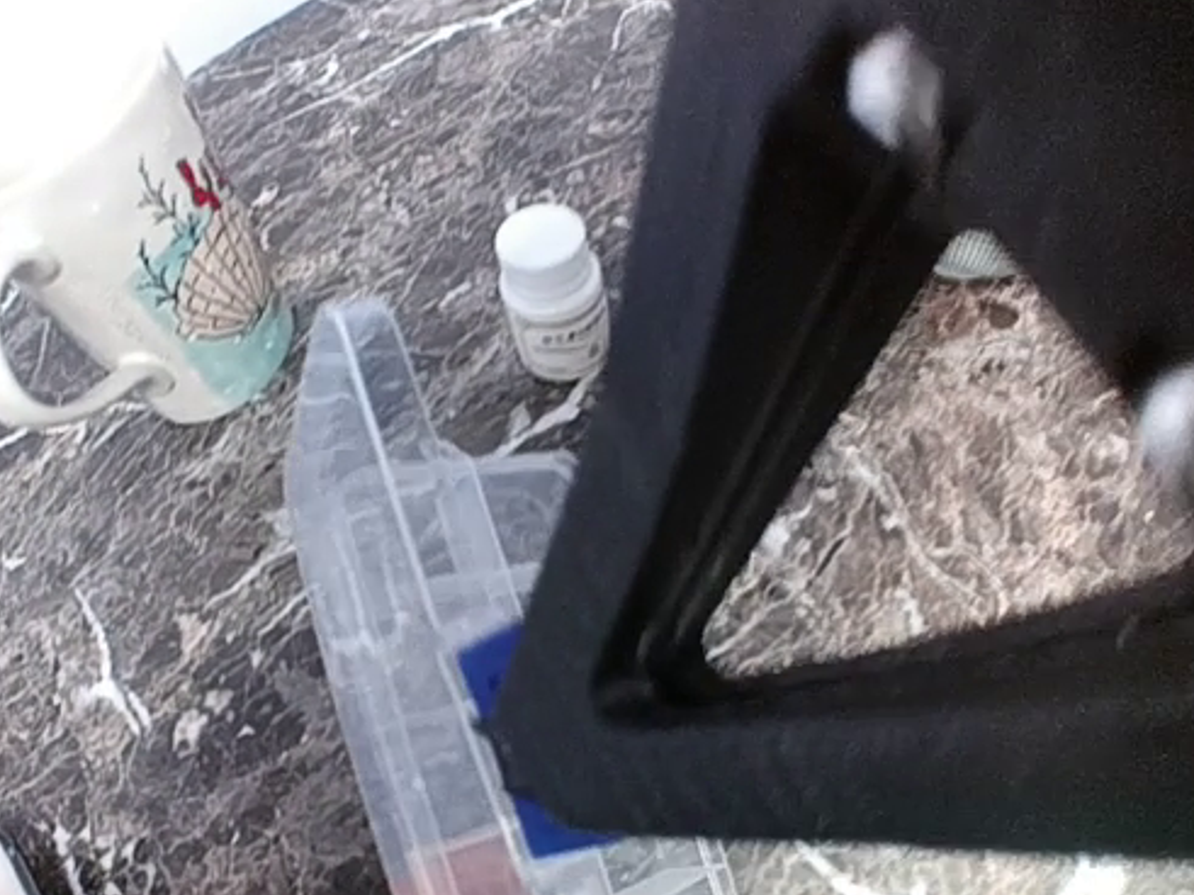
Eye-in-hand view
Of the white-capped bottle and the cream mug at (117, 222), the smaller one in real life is the white-capped bottle.
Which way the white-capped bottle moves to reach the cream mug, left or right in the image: left.
